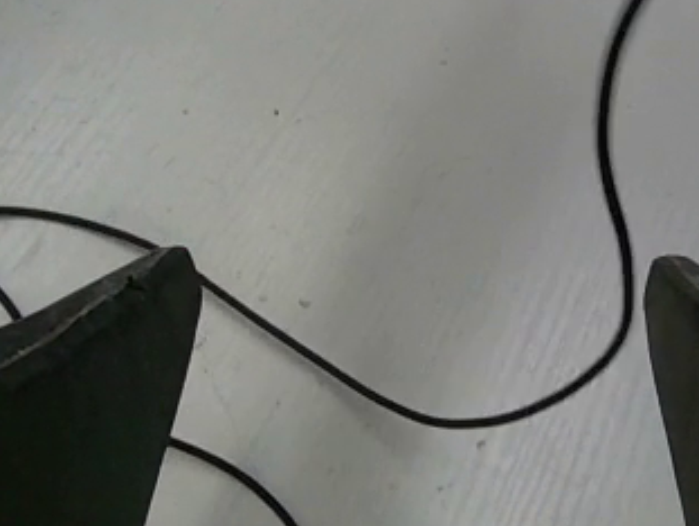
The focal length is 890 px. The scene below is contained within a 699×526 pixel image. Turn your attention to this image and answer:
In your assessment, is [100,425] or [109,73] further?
[109,73]

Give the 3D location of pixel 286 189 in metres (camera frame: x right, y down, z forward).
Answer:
(-0.019, -0.023, 0.276)

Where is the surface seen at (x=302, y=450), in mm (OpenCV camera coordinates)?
(-12, 52, 254)

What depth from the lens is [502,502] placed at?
0.835 feet

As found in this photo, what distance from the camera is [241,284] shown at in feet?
0.874

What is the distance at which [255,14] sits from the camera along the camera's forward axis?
29.3 centimetres

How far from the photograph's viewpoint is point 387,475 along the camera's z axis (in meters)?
0.254

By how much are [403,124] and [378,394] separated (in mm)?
87

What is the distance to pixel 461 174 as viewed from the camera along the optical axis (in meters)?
0.283

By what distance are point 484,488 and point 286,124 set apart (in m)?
0.126

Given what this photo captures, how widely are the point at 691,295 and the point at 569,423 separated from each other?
151mm

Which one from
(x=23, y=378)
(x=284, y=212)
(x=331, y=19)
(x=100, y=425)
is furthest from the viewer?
(x=331, y=19)

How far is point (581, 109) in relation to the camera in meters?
0.294

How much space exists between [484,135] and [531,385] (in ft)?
0.270

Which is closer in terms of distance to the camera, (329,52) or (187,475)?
(187,475)

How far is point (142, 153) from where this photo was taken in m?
0.275

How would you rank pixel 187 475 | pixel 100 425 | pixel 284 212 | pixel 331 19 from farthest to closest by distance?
1. pixel 331 19
2. pixel 284 212
3. pixel 187 475
4. pixel 100 425

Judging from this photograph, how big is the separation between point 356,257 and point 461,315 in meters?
0.037

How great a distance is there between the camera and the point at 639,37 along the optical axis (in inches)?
12.00

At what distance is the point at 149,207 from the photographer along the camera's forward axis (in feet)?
0.888

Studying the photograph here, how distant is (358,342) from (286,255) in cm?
3.4

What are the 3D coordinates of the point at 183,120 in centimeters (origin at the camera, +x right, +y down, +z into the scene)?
(-5.1, -4.5, 28.0)

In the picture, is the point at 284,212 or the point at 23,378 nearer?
the point at 23,378
